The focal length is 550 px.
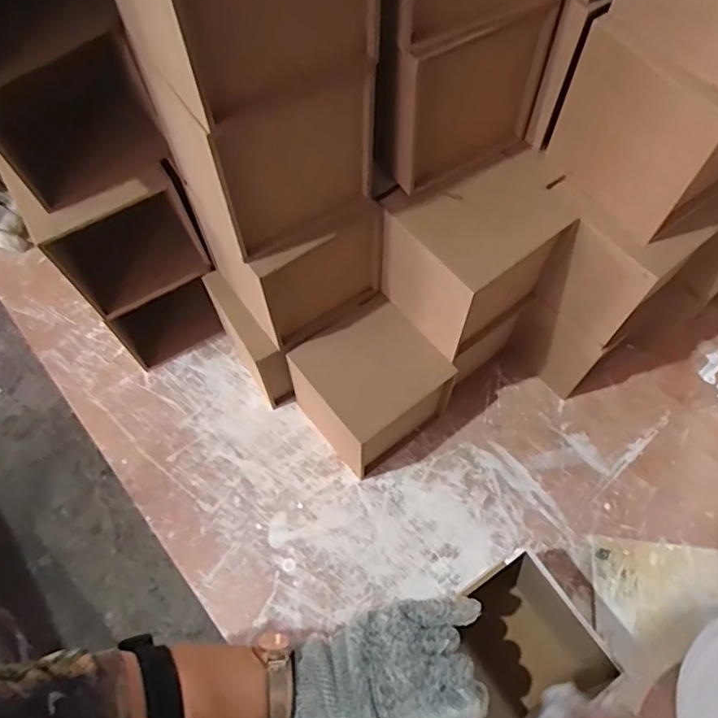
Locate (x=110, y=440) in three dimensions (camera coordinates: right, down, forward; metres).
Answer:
(-0.260, 0.086, 0.584)

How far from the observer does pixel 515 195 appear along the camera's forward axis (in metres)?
0.43

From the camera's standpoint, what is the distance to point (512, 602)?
488 mm

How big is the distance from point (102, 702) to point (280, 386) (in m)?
0.31

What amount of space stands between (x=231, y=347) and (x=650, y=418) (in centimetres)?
46.3

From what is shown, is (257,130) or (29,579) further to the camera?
(29,579)

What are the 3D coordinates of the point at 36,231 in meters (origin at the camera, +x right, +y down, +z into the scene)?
(-0.238, -0.094, 0.419)

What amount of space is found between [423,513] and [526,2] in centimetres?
42.0

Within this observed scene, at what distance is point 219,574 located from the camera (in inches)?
20.45

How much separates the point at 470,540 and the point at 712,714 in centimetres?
22.4

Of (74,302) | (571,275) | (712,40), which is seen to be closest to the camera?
(712,40)

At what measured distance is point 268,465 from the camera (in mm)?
566

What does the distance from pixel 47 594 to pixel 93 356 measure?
2.995 feet

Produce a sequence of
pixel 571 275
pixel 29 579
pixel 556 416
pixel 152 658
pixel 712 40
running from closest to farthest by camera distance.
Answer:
pixel 712 40
pixel 152 658
pixel 571 275
pixel 556 416
pixel 29 579

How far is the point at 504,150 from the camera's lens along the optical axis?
1.474 feet

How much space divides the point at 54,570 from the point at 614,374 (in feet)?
4.13

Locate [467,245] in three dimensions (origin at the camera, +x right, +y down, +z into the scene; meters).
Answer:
(0.080, -0.082, 0.407)

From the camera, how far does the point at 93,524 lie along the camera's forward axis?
1267 mm

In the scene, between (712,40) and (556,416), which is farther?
(556,416)

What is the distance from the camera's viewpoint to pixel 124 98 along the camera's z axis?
0.44 m

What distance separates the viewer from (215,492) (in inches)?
21.84

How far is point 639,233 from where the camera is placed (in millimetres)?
401

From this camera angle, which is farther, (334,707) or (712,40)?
(334,707)
